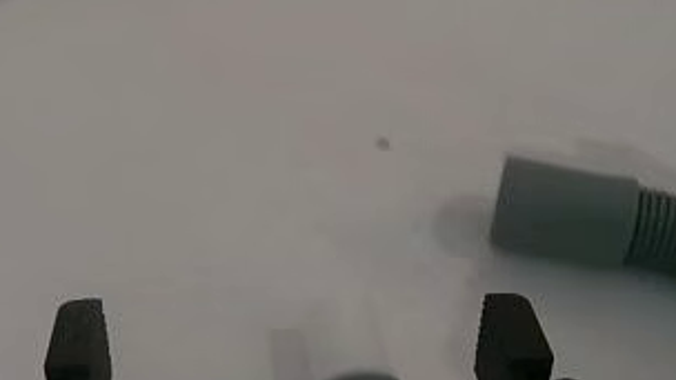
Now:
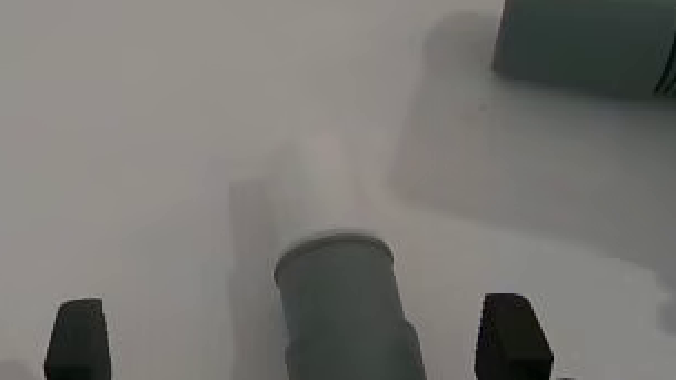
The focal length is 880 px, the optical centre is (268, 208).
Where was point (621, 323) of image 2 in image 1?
out of view
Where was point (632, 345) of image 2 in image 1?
out of view
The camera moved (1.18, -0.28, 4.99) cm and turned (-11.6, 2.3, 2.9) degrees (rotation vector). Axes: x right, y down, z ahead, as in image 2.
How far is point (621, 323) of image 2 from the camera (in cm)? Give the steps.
Same point in image 1: out of view, so can't triangulate
Estimated depth ≈ 22.1 cm
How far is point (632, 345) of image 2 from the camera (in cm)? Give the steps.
Same point in image 1: out of view, so can't triangulate
Estimated depth ≈ 21.7 cm
